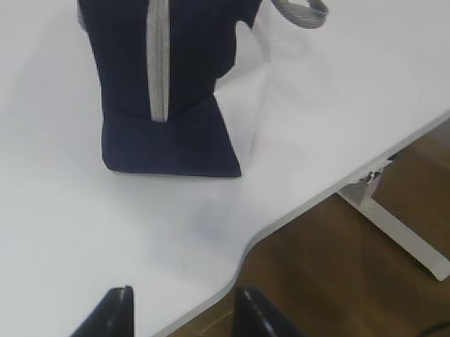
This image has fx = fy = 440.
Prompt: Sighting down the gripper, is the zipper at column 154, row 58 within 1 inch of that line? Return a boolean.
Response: False

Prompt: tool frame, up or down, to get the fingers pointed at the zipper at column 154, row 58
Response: It's up in the gripper's frame.

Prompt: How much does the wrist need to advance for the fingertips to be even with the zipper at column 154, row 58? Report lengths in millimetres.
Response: Roughly 237 millimetres ahead of the tips.

